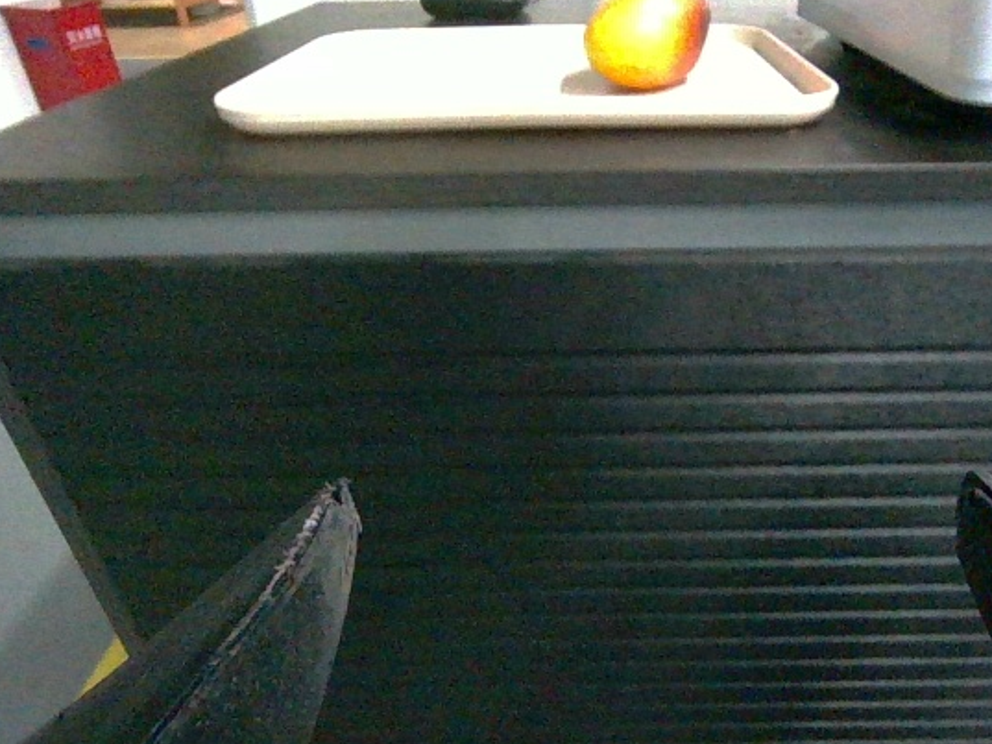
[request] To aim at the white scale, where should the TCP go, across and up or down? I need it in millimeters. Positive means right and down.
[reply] 156, -32
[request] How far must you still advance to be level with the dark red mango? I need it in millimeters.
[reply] 333
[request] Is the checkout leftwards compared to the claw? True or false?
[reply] true
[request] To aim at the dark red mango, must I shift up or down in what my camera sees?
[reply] up
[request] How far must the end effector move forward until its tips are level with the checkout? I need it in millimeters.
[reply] 212
